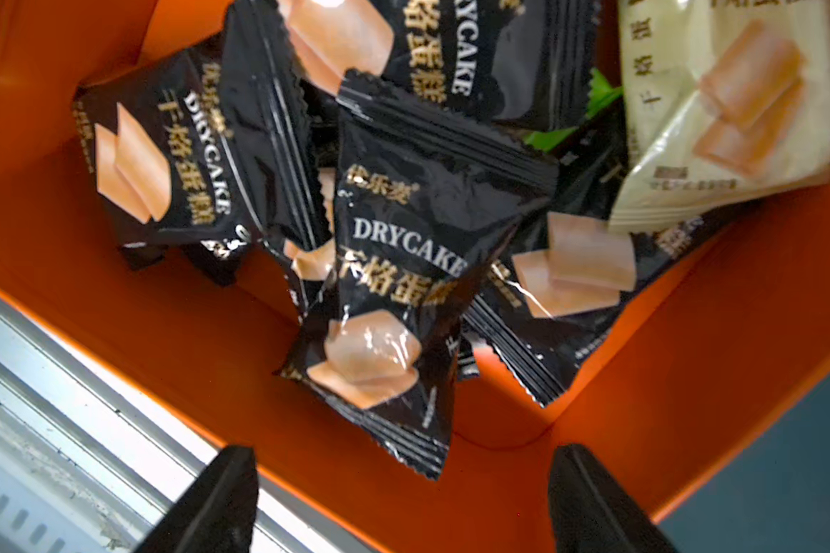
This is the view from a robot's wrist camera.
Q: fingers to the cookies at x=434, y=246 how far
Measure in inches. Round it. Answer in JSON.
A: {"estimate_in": 2}
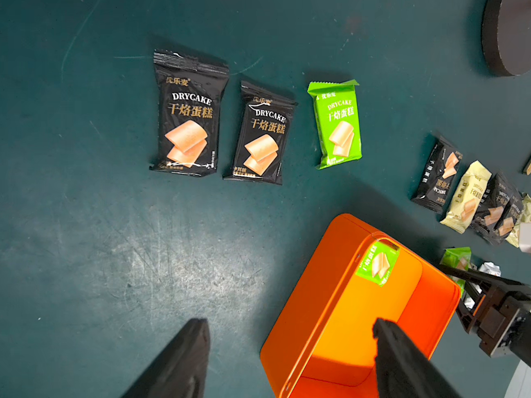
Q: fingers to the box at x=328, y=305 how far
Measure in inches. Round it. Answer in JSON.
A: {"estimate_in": 6}
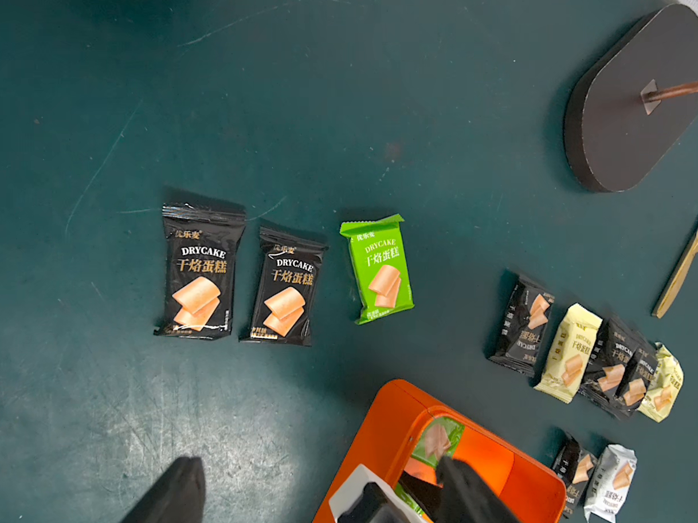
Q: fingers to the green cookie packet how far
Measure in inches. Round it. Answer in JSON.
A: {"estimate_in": 10}
